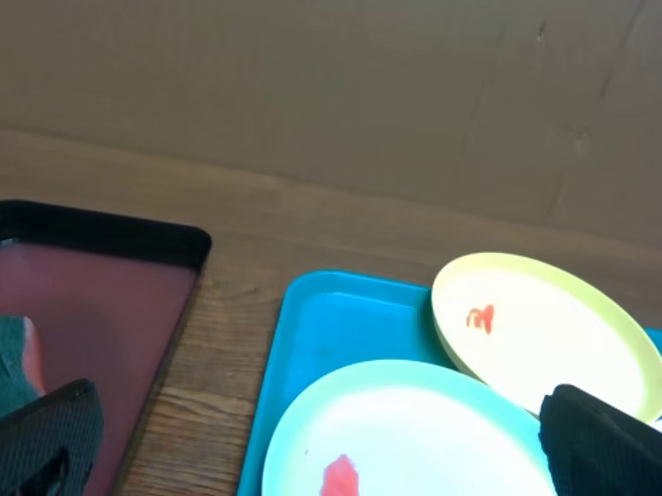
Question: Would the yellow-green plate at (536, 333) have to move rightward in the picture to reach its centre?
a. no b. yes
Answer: a

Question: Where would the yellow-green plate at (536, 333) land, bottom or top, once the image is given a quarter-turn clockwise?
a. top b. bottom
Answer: b

